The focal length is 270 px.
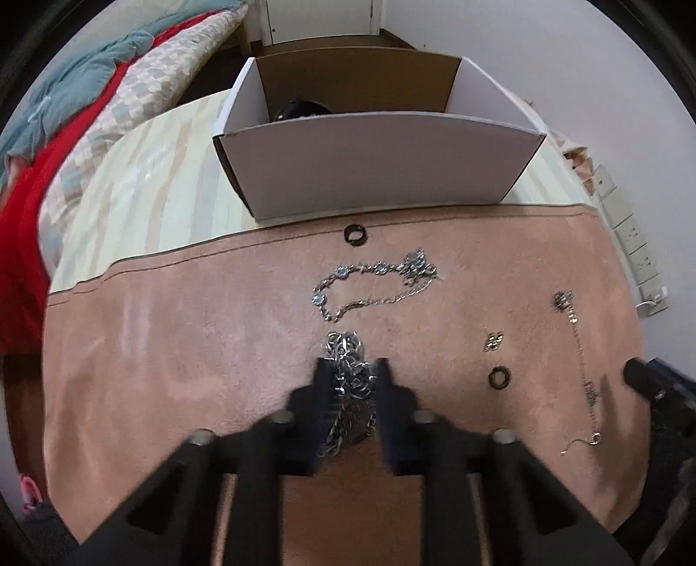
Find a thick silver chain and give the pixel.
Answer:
[346, 348]

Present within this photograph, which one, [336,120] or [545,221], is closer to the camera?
[336,120]

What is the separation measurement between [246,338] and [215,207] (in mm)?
97

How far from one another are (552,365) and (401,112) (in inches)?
6.47

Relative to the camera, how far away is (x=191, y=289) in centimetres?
14.0

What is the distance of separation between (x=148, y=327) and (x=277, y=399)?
95 mm

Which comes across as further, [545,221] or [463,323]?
[545,221]

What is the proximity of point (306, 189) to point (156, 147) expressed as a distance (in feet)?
0.681

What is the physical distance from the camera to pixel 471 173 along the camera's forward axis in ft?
0.449

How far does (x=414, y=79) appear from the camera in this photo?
6.52 inches

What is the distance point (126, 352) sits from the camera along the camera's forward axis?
0.123m

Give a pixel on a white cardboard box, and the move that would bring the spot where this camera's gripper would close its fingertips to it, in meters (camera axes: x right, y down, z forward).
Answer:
[379,161], offset (0.015, -0.103, -0.007)

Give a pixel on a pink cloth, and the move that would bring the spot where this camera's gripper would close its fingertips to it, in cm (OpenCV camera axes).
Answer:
[174,348], offset (-10.1, -0.4, -0.4)

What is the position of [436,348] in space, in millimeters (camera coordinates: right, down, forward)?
(45, 27, 132)

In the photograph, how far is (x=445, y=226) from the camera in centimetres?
15.8

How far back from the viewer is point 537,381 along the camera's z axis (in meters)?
0.124

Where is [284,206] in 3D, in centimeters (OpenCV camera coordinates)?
(-3.9, -5.2, 14.6)

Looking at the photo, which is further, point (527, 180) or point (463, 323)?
point (527, 180)

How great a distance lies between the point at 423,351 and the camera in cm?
13.1

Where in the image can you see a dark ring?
[356, 235]

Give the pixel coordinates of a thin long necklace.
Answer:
(579,348)

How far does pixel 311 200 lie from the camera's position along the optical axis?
145mm
